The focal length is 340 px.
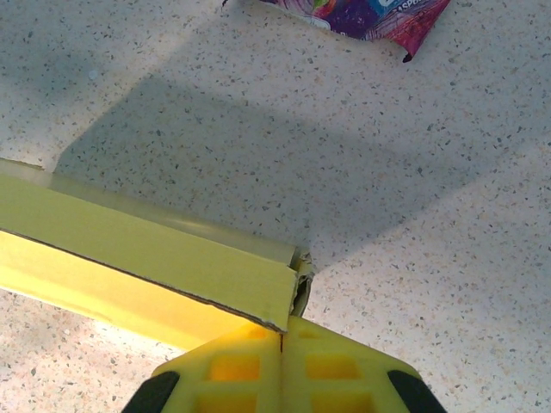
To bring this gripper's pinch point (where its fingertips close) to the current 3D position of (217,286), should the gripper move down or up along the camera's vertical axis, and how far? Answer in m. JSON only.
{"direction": "up", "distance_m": 0.017}

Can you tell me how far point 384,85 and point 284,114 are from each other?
0.075 m

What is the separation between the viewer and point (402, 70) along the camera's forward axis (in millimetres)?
241

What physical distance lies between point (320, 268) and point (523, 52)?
0.688ft

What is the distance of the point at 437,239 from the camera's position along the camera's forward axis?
0.747 feet

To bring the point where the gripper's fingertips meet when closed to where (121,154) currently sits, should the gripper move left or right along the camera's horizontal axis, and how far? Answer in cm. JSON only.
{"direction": "left", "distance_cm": 11.6}

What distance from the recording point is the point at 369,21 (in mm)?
224

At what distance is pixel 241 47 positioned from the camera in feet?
0.825

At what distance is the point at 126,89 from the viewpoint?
0.254 m

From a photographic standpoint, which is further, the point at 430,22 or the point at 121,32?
the point at 121,32

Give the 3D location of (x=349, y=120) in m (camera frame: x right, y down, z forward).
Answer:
(0.052, -0.064, 0.240)

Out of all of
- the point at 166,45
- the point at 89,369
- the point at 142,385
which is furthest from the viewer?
the point at 166,45

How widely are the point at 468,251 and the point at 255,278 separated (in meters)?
0.199

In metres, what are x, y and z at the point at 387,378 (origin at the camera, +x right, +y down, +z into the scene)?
(0.020, 0.030, 0.061)

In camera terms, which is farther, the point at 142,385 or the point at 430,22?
the point at 430,22

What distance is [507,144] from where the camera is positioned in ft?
0.758

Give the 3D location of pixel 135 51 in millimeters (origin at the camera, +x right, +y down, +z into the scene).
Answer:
(-109, -122, 257)

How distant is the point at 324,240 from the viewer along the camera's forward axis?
0.233 m

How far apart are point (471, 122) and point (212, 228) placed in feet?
0.645

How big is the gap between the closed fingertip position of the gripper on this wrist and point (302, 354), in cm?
2.3

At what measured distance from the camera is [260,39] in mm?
251

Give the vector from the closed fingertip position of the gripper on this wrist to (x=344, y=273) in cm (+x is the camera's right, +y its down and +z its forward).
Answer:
(4.5, 0.8, 13.7)

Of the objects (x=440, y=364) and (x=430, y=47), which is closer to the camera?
(x=440, y=364)

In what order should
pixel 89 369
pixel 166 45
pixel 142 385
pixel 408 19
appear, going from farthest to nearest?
1. pixel 166 45
2. pixel 89 369
3. pixel 408 19
4. pixel 142 385

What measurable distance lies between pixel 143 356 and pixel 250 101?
0.197m

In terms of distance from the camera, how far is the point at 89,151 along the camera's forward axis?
0.824 ft

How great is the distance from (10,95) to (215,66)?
0.163 meters
